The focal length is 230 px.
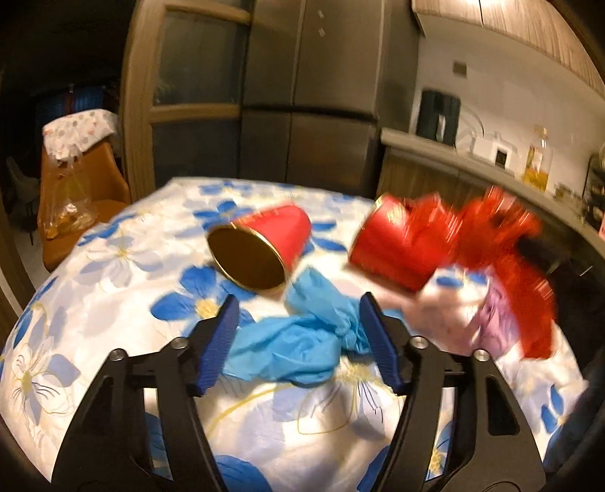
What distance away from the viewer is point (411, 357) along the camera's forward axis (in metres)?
0.068

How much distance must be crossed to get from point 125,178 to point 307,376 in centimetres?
106.8

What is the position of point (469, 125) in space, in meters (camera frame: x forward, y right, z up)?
(0.927, 0.971, 0.663)

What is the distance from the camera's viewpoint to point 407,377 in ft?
0.200

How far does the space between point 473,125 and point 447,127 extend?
30.6 cm

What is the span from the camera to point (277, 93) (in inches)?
34.34

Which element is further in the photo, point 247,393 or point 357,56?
point 357,56

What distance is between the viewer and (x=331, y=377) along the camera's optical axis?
0.132m

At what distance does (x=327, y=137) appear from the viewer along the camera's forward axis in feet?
2.715

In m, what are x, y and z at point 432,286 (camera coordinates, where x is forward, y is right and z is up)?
(0.226, 0.150, -0.051)

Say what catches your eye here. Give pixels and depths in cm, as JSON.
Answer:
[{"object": "blue glove", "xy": [295, 348], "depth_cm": 12.9}]

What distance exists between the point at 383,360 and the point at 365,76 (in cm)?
86.8

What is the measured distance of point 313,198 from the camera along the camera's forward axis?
1.366 ft

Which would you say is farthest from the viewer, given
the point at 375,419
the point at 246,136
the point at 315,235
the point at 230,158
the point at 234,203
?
the point at 230,158

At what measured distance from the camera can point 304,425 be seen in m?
0.100

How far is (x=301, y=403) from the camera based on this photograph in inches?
4.43

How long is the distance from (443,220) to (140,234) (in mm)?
310

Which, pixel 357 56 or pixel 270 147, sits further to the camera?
pixel 270 147
